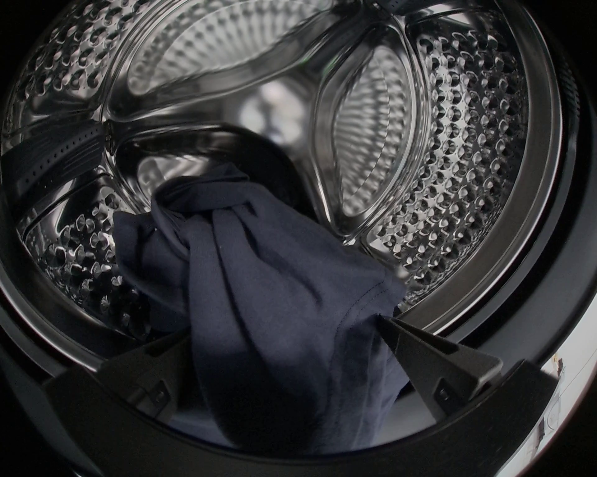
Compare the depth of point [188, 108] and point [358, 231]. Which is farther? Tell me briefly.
Of point [188, 108] and point [358, 231], the one with the larger depth is point [358, 231].

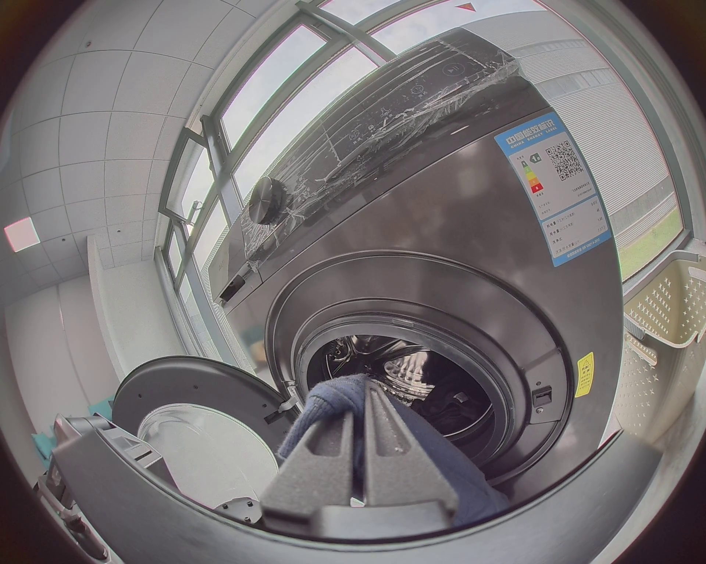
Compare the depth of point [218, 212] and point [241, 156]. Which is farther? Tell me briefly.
Of point [218, 212] and point [241, 156], the one with the larger depth is point [218, 212].

